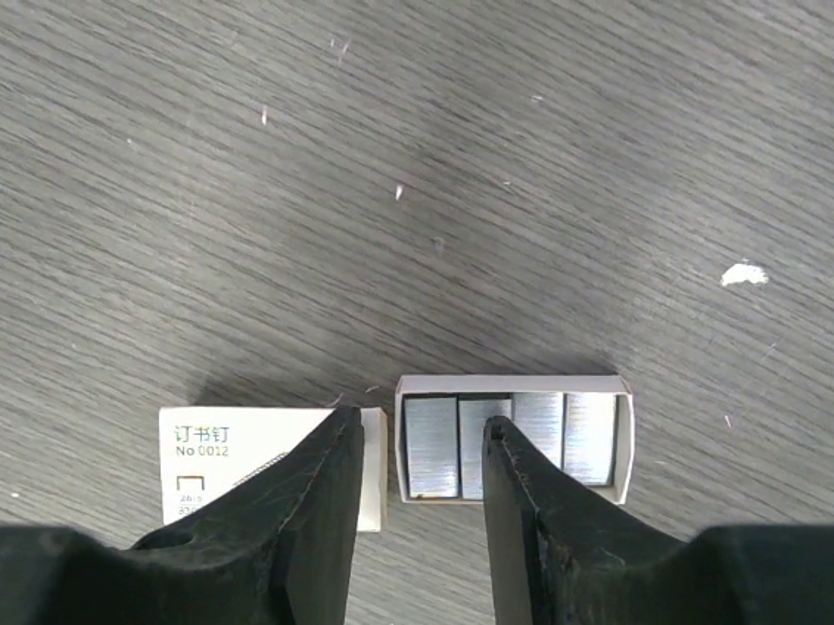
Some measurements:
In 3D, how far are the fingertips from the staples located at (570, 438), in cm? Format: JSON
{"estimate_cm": 3.8}
